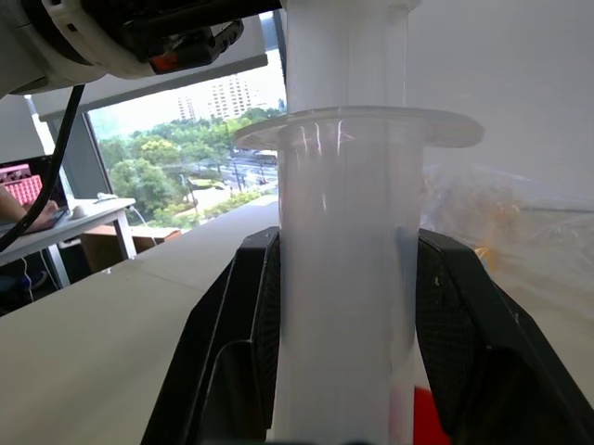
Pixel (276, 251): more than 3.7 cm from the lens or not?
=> yes
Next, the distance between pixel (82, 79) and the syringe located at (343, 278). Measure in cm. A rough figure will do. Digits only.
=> 17
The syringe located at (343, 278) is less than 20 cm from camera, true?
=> yes
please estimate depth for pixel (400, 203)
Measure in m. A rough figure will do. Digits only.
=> 0.08
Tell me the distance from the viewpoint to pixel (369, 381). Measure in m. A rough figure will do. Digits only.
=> 0.08
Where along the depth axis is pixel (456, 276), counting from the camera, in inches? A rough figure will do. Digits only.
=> 3
